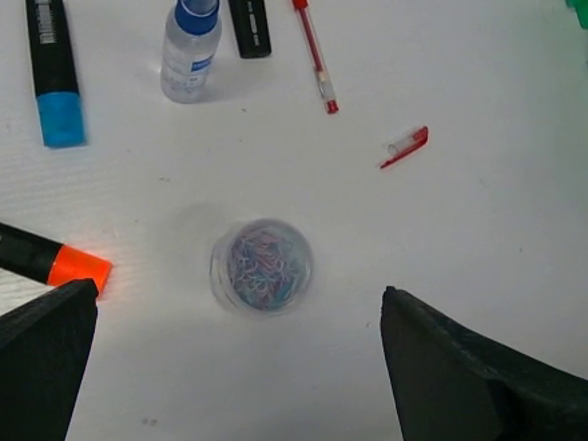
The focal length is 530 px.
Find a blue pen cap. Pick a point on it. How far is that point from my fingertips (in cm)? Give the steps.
Where the fingertips would meet: pixel (235, 296), depth ≈ 14.9 cm
Blue pen cap: pixel (62, 122), depth ≈ 33.5 cm
Ahead = object depth − fingertip depth = 33.5 − 14.9 = 18.6 cm
Right of the fingertips ≈ -11.8 cm
Down from the fingertips ≈ -9.0 cm
Straight-line distance = √(ahead² + right² + down²) = √(18.6² + (-11.8)² + (-9.0)²) = 23.8 cm
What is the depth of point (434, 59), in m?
0.421
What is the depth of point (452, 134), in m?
0.416
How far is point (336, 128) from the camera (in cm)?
39.3
